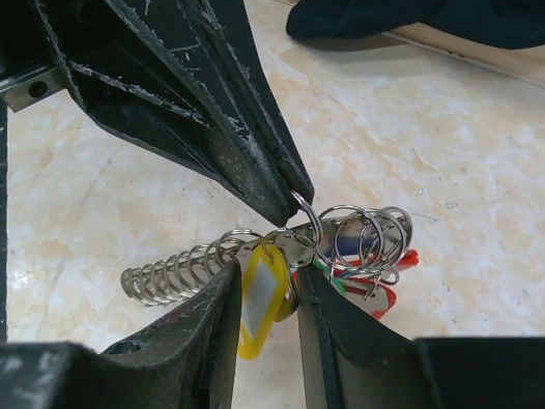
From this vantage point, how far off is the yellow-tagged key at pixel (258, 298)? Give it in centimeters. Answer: That's 14.9 cm.
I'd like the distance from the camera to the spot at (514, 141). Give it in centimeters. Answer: Depth: 34.2 cm.
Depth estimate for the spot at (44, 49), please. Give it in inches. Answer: The camera is 5.4 in from the spot at (44, 49).
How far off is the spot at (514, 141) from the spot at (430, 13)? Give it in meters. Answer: Roughly 0.130 m in a straight line.
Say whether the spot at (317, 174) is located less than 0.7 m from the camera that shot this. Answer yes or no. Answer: yes
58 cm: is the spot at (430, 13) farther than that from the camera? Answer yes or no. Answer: no
